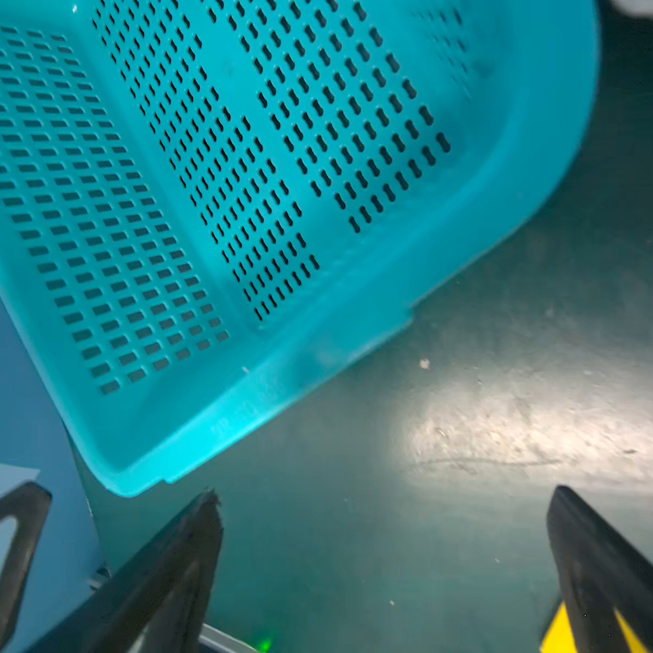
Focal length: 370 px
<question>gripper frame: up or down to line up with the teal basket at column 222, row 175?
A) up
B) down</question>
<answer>A</answer>
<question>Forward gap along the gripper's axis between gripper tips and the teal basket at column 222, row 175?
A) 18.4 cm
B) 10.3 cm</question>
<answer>A</answer>
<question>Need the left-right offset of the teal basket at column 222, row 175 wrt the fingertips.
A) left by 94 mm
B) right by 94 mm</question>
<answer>A</answer>
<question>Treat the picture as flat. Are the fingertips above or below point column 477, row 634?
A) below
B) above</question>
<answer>B</answer>
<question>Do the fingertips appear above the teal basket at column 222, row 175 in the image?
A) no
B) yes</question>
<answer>A</answer>
